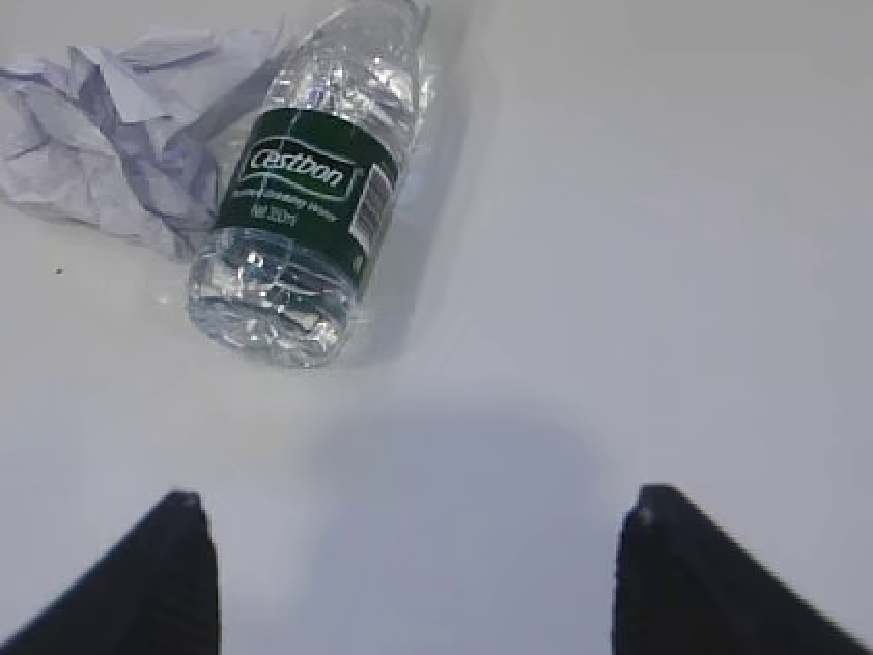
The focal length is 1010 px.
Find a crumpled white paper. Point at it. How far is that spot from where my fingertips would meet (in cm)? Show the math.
Where the fingertips would meet: pixel (408, 516), depth: about 12.1 cm
Crumpled white paper: pixel (115, 127), depth: about 36.1 cm
Forward = object depth - fingertip depth = 36.1 - 12.1 = 24.0 cm
Right of the fingertips: about -10.6 cm
Down from the fingertips: about -8.8 cm
Distance = sqrt(forward^2 + right^2 + down^2) = sqrt(24.0^2 + (-10.6)^2 + (-8.8)^2) = 27.7 cm
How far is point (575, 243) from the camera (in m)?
0.396
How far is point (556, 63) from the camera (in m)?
0.439
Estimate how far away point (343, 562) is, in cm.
35.5
